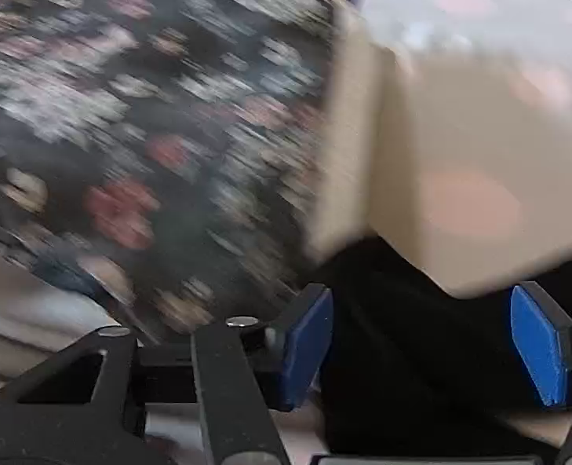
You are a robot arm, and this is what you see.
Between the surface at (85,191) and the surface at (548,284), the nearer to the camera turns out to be the surface at (85,191).
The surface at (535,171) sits 0.40 metres from the camera.
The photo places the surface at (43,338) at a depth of 0.26 metres.
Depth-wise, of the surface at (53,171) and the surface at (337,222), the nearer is the surface at (53,171).
